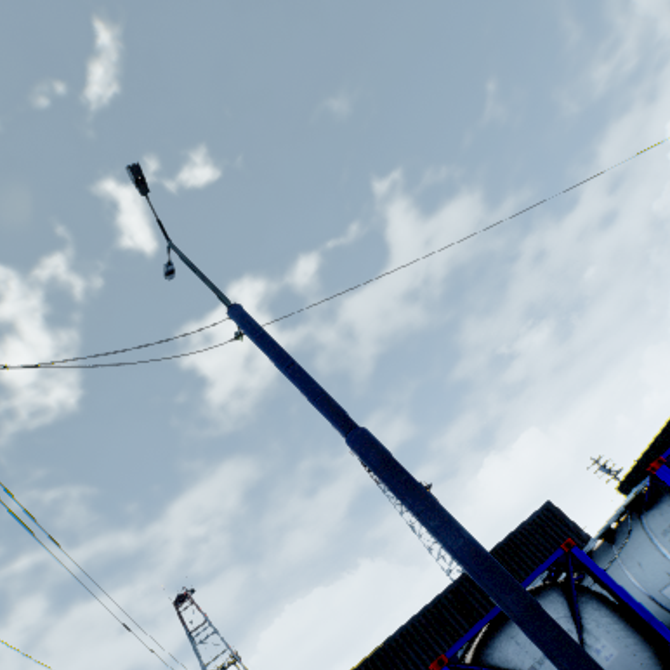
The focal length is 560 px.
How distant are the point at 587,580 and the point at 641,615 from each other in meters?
5.82

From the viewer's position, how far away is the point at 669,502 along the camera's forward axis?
9.52 m

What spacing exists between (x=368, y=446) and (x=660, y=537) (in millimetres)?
7352

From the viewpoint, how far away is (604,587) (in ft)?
25.8

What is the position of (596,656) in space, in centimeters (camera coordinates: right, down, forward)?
(363, 450, 708)

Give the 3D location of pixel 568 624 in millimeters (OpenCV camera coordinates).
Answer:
(3391, 4223, 7460)

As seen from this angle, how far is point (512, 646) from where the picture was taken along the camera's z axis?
24.0ft

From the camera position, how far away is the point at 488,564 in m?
5.05

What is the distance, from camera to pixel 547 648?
14.9 ft

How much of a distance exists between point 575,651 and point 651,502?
22.5 ft

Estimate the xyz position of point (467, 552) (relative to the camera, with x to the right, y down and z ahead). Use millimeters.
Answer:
(1308, 2165, 5149)

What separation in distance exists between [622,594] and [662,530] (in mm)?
2825

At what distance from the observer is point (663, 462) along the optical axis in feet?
30.2

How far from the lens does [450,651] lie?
7.20m

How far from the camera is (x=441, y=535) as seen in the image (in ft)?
17.5

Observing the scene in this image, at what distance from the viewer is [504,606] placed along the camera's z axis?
15.9ft
